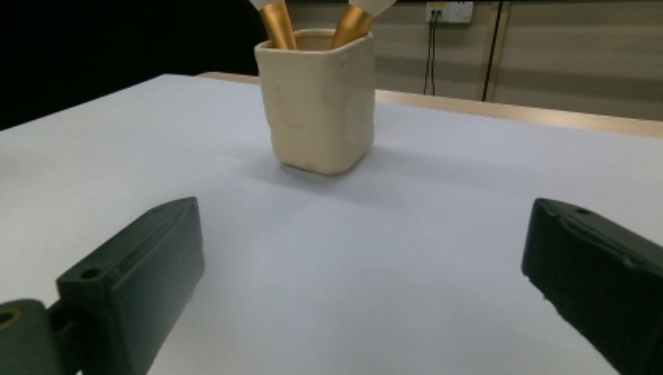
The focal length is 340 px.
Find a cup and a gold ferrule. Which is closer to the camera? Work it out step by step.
Cup: at (316, 78), depth ≈ 25.0 cm
Gold ferrule: at (274, 16), depth ≈ 27.7 cm
Compare the depths: 25.0 < 27.7
Closer: cup
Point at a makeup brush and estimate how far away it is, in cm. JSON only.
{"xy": [351, 32], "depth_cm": 27.3}
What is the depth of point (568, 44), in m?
1.202
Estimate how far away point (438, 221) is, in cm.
24.7
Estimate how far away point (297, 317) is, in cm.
18.9
